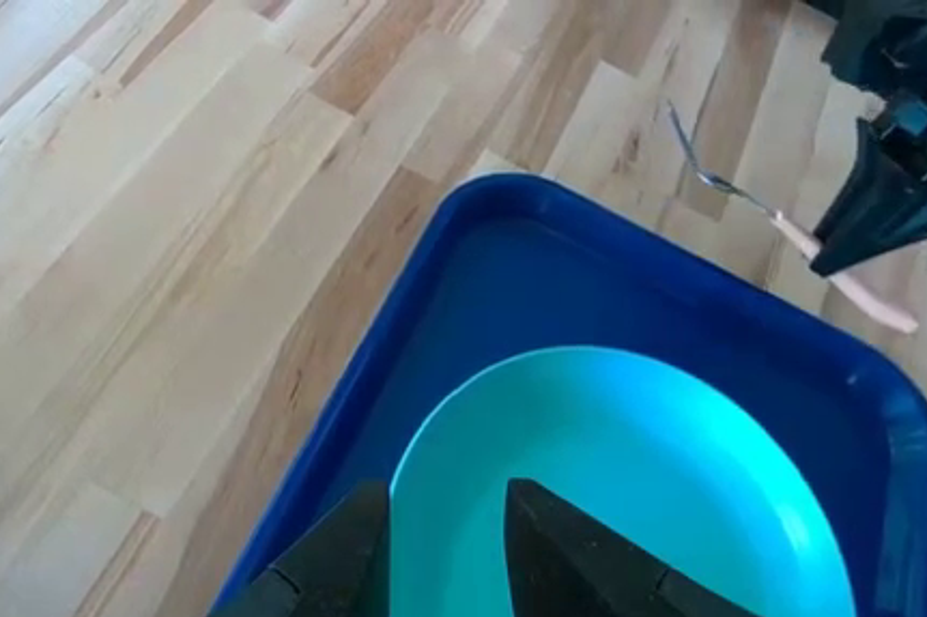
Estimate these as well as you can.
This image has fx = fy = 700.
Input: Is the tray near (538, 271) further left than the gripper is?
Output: no
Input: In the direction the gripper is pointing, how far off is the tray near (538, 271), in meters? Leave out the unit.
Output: 0.365
